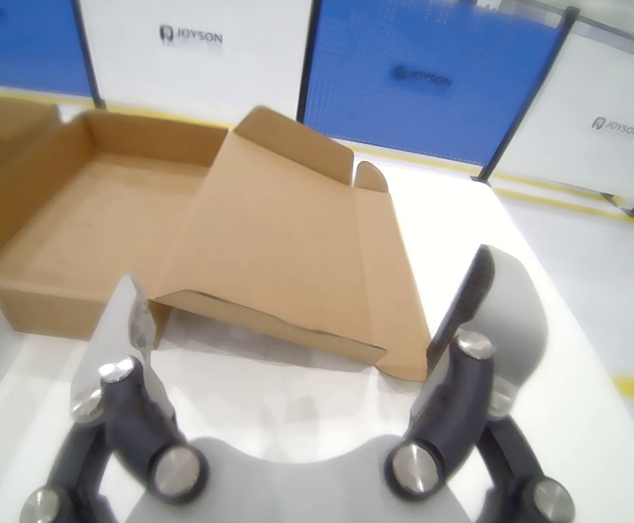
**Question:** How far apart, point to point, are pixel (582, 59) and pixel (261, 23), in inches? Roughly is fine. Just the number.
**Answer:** 81

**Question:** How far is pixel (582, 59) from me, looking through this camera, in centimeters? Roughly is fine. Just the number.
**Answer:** 193

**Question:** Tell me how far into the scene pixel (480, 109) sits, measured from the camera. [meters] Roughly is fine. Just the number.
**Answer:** 2.17

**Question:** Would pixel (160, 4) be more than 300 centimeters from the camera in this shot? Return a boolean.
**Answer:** False

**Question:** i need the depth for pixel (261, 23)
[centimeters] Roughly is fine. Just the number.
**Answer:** 185

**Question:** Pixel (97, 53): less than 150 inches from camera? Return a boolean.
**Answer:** True

